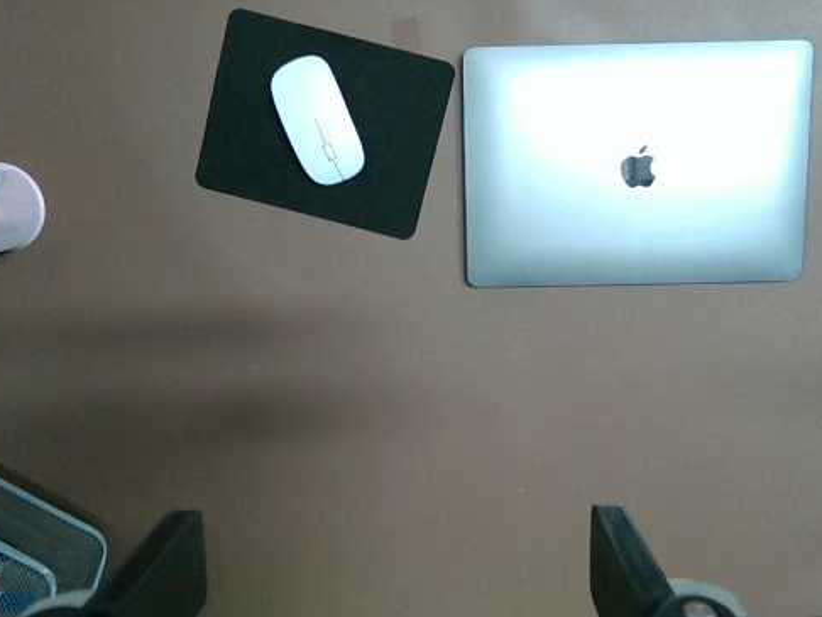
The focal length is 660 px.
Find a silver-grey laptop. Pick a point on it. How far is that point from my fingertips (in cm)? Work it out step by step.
Where the fingertips would meet: pixel (400, 521), depth ≈ 16.4 cm
Silver-grey laptop: pixel (630, 164), depth ≈ 57.9 cm
Ahead = object depth − fingertip depth = 57.9 − 16.4 = 41.5 cm
Right of the fingertips ≈ 17.7 cm
Down from the fingertips ≈ -15.9 cm
Straight-line distance = √(ahead² + right² + down²) = √(41.5² + 17.7² + (-15.9)²) = 47.8 cm
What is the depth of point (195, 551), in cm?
14.6
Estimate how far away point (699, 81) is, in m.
0.568
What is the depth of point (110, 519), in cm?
65.1
